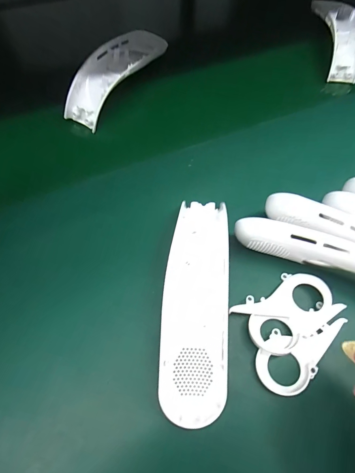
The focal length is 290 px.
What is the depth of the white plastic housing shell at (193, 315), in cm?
25.5
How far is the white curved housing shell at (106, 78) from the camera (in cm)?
39.1
